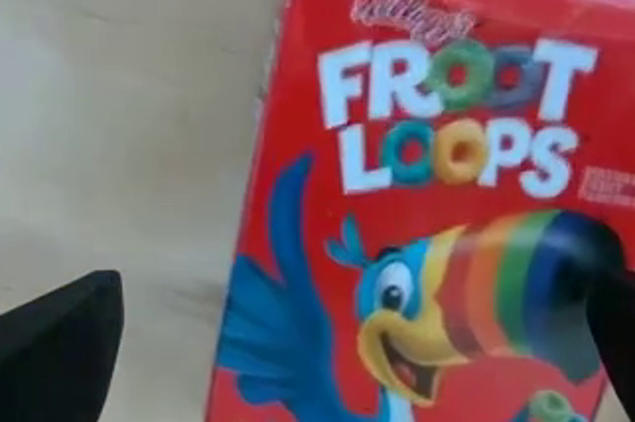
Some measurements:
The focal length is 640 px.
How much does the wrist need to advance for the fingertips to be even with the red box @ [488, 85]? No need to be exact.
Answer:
1 cm.
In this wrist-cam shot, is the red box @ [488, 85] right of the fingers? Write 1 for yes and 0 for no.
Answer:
1
